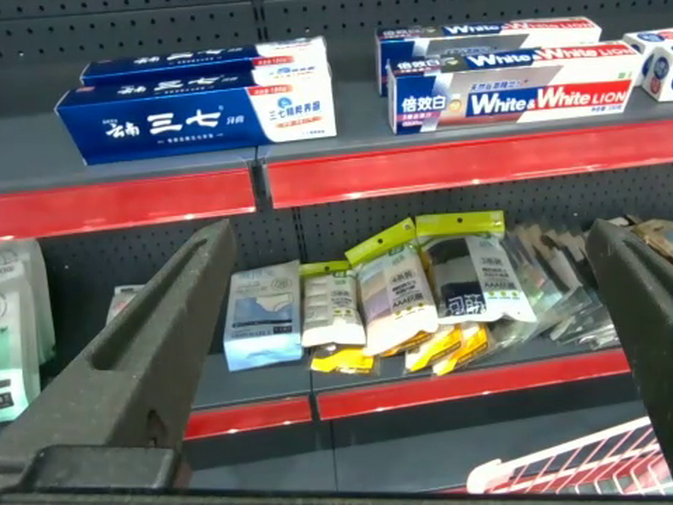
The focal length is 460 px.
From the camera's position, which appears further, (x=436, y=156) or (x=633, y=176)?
(x=633, y=176)

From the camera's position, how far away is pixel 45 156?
1.444ft

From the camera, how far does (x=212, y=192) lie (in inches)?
16.06

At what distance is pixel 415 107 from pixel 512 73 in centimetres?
8.9

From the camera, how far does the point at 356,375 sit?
0.738m

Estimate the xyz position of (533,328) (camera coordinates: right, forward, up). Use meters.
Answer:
(0.314, 0.720, -0.122)

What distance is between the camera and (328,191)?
41.2cm

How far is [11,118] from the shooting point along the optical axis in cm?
50.8

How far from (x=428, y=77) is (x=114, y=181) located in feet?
0.914

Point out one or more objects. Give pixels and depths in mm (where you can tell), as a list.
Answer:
- dark blue boxes (192, 105): 393 mm
- white wire grid (585, 463)

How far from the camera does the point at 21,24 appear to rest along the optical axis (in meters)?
0.593

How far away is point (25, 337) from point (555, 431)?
3.730ft

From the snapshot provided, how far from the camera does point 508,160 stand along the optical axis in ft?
1.370

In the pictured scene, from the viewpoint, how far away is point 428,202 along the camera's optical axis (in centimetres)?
85.2

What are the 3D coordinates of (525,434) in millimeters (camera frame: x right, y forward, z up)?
(469, 1122, -452)

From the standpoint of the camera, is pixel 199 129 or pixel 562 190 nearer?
pixel 199 129

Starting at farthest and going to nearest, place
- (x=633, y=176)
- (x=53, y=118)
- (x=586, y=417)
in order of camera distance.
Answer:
(x=586, y=417) > (x=633, y=176) > (x=53, y=118)

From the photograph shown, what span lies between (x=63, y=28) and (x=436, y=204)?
61.4cm
